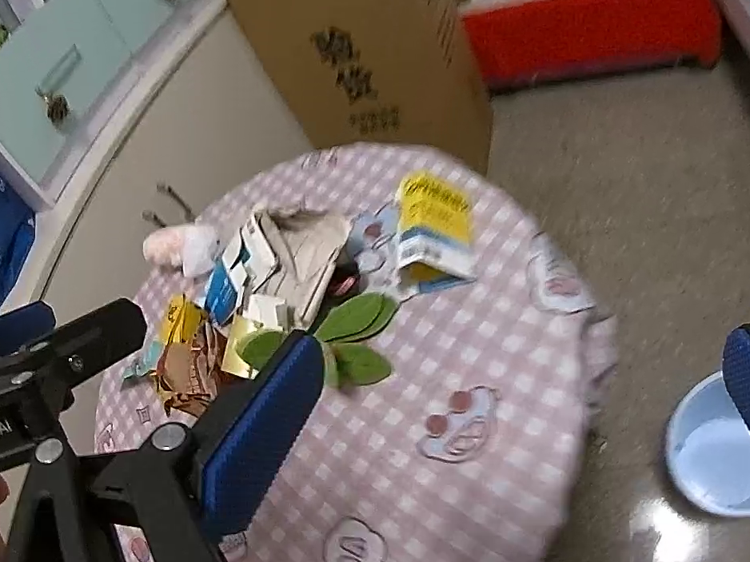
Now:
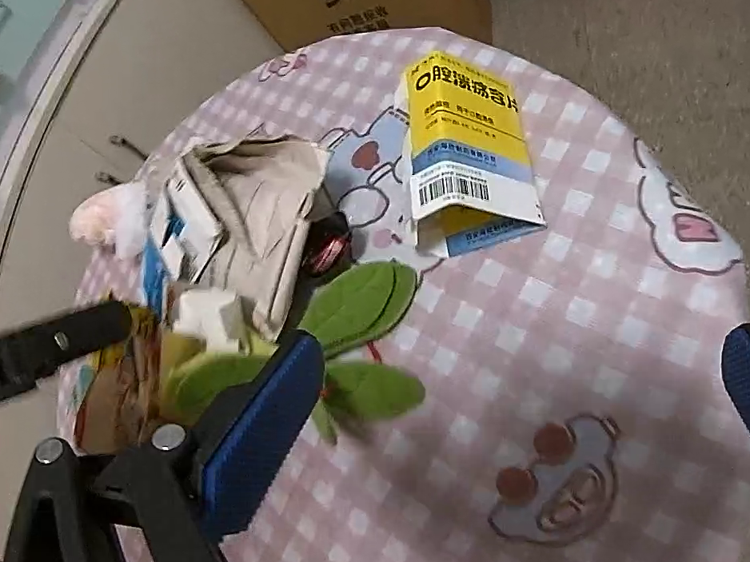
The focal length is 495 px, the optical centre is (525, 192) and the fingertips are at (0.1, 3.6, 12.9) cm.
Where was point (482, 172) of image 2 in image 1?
[440, 245]
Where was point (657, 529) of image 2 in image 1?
[515, 458]
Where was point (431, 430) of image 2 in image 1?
[392, 391]
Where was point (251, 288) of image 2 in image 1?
[293, 300]
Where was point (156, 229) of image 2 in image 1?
[227, 257]
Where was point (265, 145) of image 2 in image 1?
[312, 215]
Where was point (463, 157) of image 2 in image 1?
[429, 235]
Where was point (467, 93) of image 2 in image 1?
[438, 198]
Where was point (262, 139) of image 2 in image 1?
[310, 211]
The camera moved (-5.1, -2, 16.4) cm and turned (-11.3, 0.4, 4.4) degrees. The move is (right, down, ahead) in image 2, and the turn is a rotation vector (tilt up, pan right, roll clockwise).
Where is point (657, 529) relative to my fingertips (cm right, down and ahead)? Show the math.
In image 1: (515, 458)
Lens distortion: too large to triangulate
Estimated depth ≈ 15.9 cm
Right of the camera ≈ 5.3 cm
Down from the camera ≈ 13.6 cm
From the fingertips = (right, down, depth) - fingertips = (5.3, 13.6, 15.9) - (0.1, 3.6, 12.9) = (5.2, 10.0, 3.0) cm
Between the fingers? no
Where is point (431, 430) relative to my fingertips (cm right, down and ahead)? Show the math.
In image 1: (392, 391)
Lens distortion: large, but it has little effect on this depth
With the camera's turn undone = (392, 391) rotated by (11.3, -0.4, -4.4) degrees = (407, 294)
Parallax in y = 294 - 430 = -136 px
Pixels from centre = 294 - 192 = 102 px
Depth = (focal length · move down - pixels from centre · move ahead) / parallax = (495 · (-2) - 102 · 16.4) / (-136) = (-990 - 1672.8) / (-136) = -2662.8 / (-136) = 19.6 cm
Right of the camera ≈ -4.2 cm
Down from the camera ≈ 10.5 cm
From the fingertips = (right, down, depth) - fingertips = (-4.2, 10.5, 19.6) - (0.1, 3.6, 12.9) = (-4.3, 6.9, 6.7) cm
Between the fingers? no
